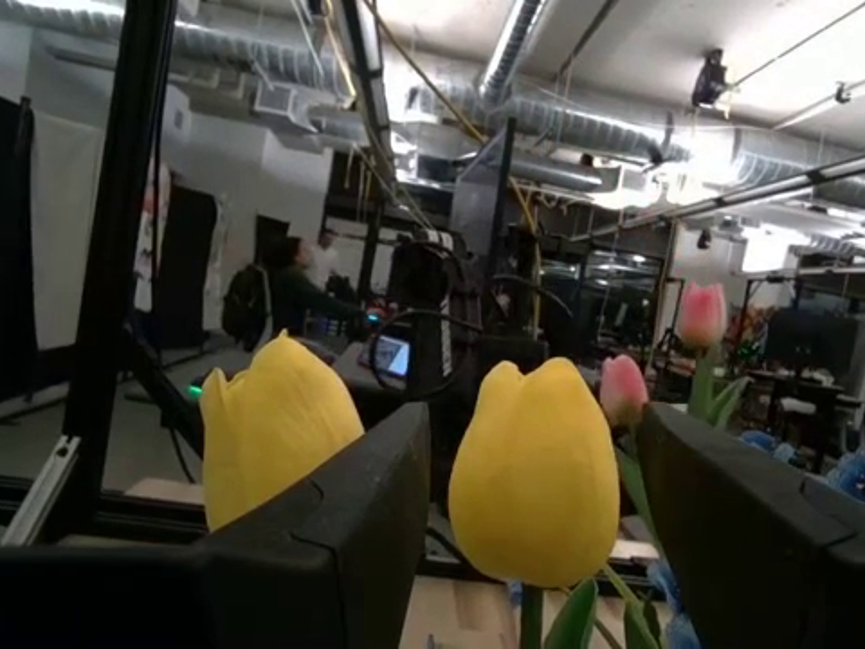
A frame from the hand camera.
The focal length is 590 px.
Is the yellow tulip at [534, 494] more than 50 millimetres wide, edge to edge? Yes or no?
no
